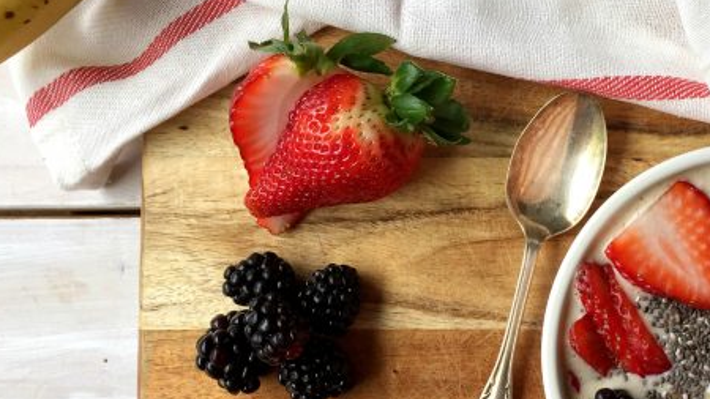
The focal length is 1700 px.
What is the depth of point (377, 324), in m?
0.597
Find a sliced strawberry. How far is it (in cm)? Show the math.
Position in the image: (265, 109)
Edge pixels: (262, 226), (287, 57)
Size in pixels = √((287 − 262)² + (226 − 57)²) = 171 px
Actual size ≈ 5.9 cm
Distance from the camera = focal length × actual size ÷ size in pixels = 1700 × 5.9 ÷ 171 = 58.7 cm
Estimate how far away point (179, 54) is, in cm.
60.4
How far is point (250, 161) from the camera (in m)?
0.592
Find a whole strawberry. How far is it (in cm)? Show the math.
Position in the image: (335, 123)
Edge pixels: (240, 149), (452, 95)
Size in pixels = √((452 − 240)² + (149 − 95)²) = 219 px
Actual size ≈ 7.4 cm
Distance from the camera = focal length × actual size ÷ size in pixels = 1700 × 7.4 ÷ 219 = 57.4 cm
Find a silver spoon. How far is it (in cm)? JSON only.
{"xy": [543, 216], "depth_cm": 59.3}
